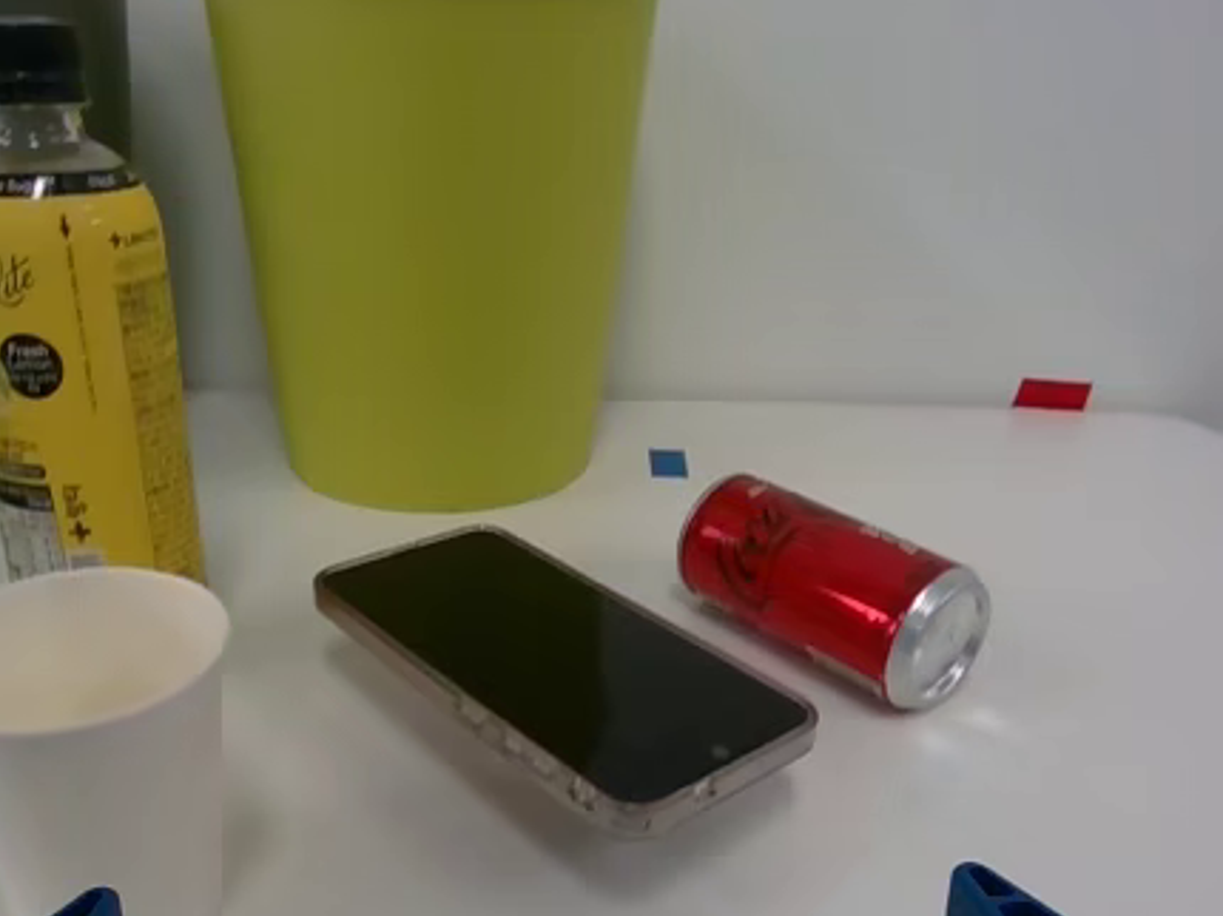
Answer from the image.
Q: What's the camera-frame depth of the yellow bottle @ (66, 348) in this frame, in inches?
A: around 12.7 inches
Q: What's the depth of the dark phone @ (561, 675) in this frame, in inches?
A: around 13.0 inches
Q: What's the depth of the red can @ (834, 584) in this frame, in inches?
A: around 15.0 inches
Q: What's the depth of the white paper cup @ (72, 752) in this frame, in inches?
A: around 9.1 inches
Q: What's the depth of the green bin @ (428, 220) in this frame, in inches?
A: around 17.8 inches
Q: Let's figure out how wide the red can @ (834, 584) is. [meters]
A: around 0.052 meters
